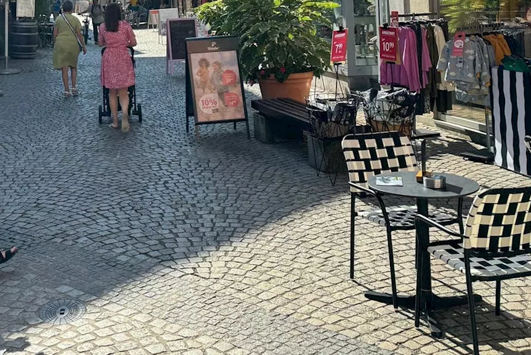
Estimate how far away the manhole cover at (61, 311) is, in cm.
523.4
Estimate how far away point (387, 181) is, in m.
5.270
